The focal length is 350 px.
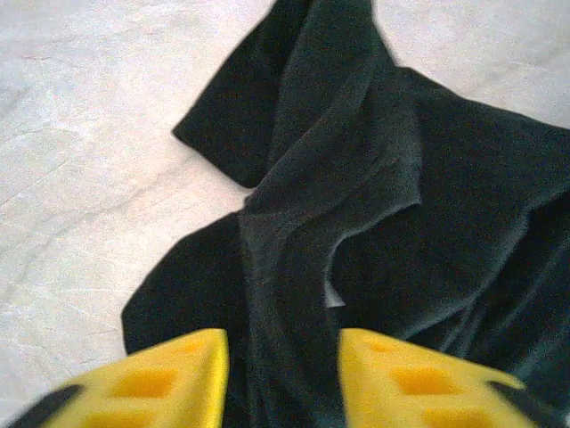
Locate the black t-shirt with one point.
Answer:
[374,205]

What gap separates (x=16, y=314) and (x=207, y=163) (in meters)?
0.170

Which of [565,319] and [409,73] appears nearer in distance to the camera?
[565,319]

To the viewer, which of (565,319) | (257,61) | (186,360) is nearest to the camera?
(186,360)

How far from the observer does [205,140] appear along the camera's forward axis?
0.257 metres

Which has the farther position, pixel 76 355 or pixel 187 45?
pixel 187 45

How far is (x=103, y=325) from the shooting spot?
0.240 m

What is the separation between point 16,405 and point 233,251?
0.179 m

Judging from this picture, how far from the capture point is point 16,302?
24.3cm

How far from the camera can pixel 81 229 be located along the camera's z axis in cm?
25.1

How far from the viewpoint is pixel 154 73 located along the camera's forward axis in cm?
27.1

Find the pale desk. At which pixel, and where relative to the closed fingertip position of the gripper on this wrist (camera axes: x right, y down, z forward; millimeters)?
(81,134), offset (-151, -97, 170)

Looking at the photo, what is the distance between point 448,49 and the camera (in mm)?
271

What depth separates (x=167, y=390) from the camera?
0.210 ft

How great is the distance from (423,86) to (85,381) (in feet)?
0.871

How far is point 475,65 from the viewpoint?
269 mm

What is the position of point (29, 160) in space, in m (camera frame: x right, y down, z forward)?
(-0.188, -0.041, 0.260)

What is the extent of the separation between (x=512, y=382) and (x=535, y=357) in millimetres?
199

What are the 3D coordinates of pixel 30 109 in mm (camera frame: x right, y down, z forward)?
(-192, -82, 267)
